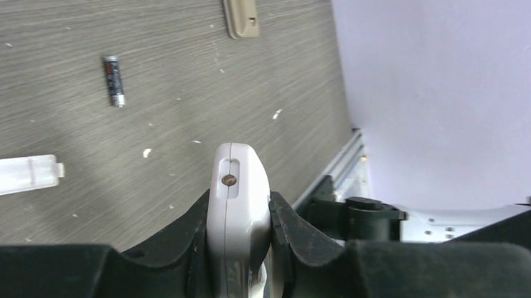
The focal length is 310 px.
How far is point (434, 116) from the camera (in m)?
0.632
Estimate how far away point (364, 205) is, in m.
0.462
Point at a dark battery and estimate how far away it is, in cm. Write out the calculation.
Pixel: (112, 64)
Endpoints: (109, 56), (119, 107)
Size in the image = √((119 - 109)² + (107 - 56)²) = 52 px
Actual size ≈ 4.3 cm
Distance = focal length × actual size / size in the image = 310 × 4.3 / 52 = 25.6 cm
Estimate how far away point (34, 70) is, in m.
0.222
